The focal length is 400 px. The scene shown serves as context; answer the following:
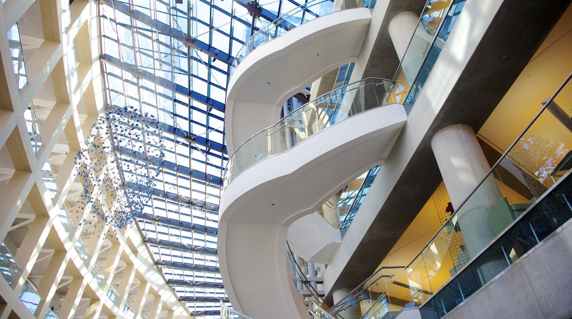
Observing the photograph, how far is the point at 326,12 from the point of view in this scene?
39.9ft

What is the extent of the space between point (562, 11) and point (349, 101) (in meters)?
3.79

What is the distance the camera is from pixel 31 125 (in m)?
12.7

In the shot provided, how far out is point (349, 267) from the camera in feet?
38.2

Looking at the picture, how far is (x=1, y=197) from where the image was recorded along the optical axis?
10.7 metres

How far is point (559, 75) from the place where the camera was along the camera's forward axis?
8.00 m

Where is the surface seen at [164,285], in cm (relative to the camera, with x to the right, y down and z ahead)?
(-931, 969, 3064)

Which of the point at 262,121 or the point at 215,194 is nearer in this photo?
the point at 262,121

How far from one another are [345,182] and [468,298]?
424 cm

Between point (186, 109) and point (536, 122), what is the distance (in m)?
18.2

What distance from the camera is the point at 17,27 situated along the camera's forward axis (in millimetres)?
10127

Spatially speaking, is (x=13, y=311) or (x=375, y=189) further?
(x=13, y=311)

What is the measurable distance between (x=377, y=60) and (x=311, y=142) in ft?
14.0

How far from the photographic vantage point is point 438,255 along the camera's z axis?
6167 millimetres

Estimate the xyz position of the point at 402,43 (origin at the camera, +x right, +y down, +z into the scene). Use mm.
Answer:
(2595, -2589, 8970)

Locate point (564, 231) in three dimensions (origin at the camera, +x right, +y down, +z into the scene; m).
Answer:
(2.28, 0.59, 3.30)

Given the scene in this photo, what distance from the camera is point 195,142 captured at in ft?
69.2

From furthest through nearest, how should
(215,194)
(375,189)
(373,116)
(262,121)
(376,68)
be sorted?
(215,194) > (262,121) > (376,68) > (375,189) > (373,116)

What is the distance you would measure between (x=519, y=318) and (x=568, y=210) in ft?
4.12

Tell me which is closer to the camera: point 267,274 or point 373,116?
point 373,116

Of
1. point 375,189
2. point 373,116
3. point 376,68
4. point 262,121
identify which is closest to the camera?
point 373,116

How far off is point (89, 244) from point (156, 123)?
985cm

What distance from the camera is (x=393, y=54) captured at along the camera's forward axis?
35.7 ft
